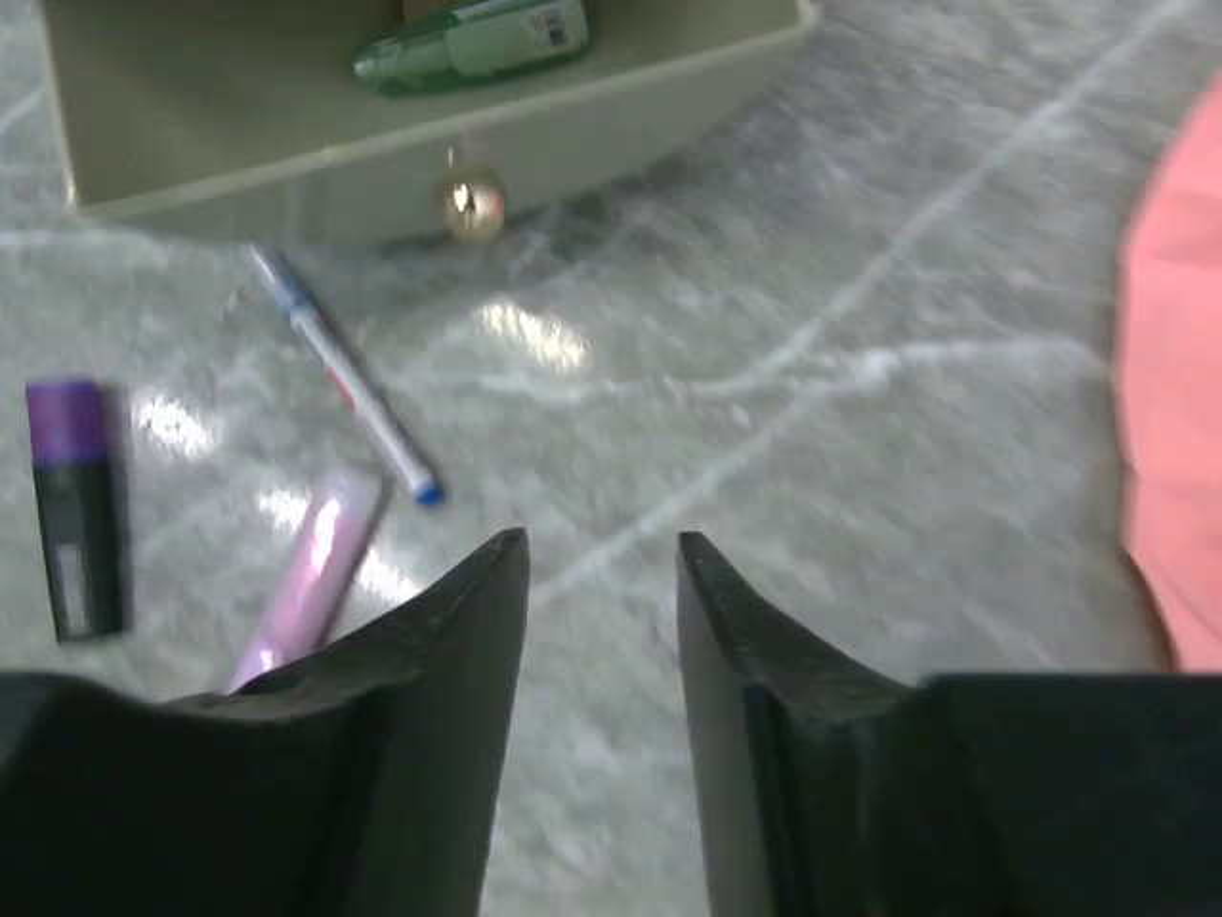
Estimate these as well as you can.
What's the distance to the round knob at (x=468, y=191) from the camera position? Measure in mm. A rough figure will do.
235 mm
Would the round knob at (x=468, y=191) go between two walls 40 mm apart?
yes
